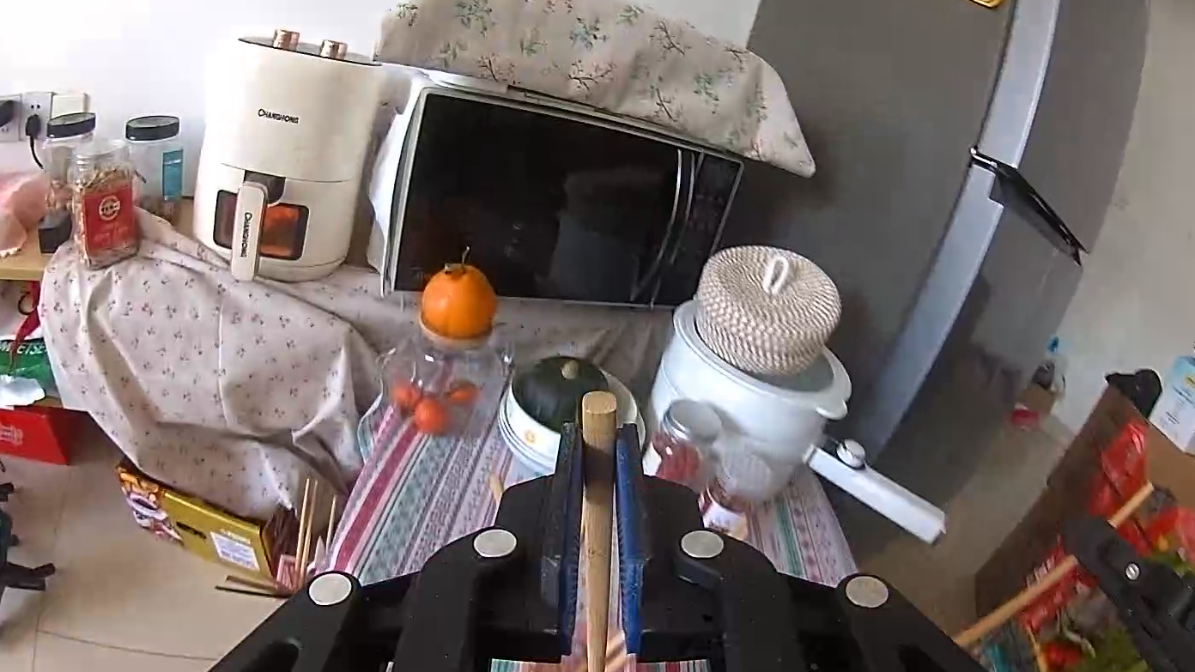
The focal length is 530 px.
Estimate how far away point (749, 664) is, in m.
0.049
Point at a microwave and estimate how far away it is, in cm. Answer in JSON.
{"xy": [571, 202], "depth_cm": 65.6}
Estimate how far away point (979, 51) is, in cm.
53.4
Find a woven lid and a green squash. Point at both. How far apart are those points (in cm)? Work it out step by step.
Woven lid: at (767, 303), depth ≈ 54.9 cm
Green squash: at (548, 388), depth ≈ 58.1 cm
Difference in the image plane ≈ 25.4 cm
Depth difference = 58.1 - 54.9 = 3.2 cm
Total distance = sqrt(difference in the image plane^2 + depth difference^2) = sqrt(25.4^2 + 3.2^2) = 25.6 cm
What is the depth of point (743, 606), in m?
0.061
